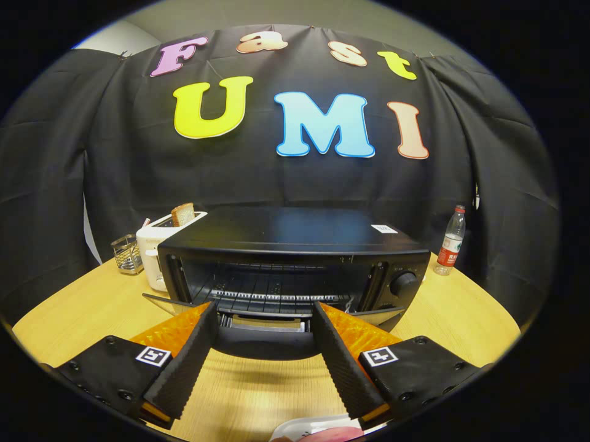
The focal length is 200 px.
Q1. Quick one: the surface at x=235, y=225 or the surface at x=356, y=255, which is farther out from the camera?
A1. Looks like the surface at x=235, y=225.

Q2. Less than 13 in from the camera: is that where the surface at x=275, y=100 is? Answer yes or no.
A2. no

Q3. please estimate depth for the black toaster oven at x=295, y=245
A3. About 7.6 in.

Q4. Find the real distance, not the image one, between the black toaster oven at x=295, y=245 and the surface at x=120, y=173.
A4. They're about 32.3 in apart.

